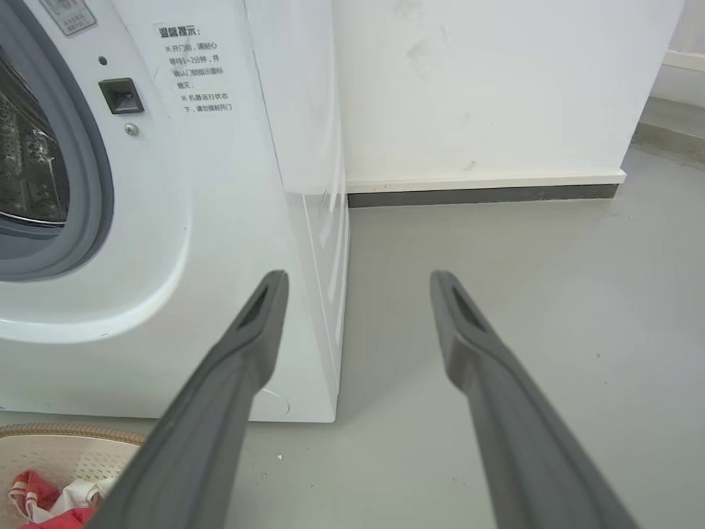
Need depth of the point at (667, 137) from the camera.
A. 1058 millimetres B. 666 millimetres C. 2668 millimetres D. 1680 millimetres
A
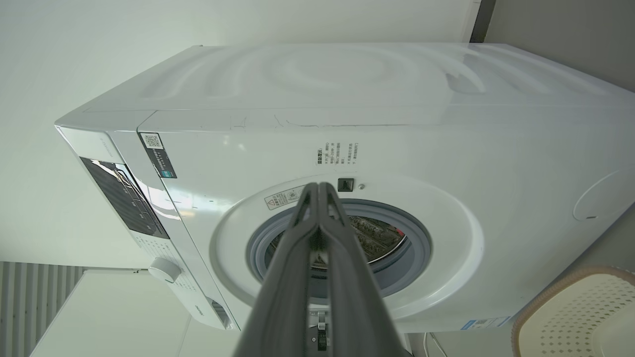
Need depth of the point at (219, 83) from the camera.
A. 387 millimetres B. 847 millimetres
A
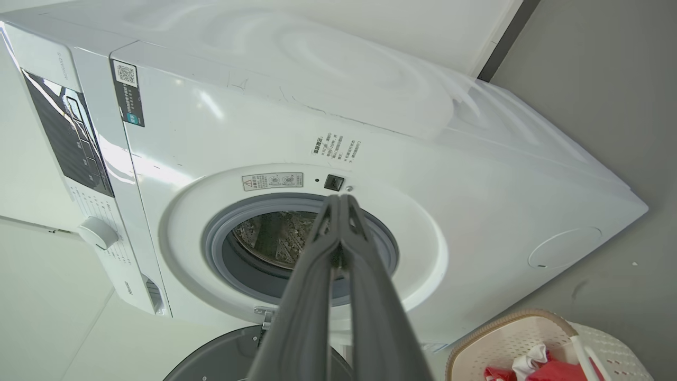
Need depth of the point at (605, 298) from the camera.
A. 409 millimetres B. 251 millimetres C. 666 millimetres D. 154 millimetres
A
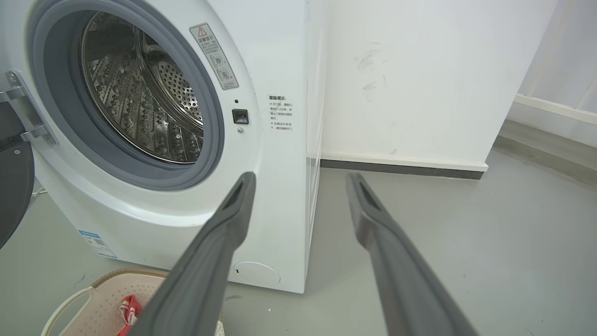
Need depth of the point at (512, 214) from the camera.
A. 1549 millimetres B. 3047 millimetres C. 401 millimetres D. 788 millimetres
D
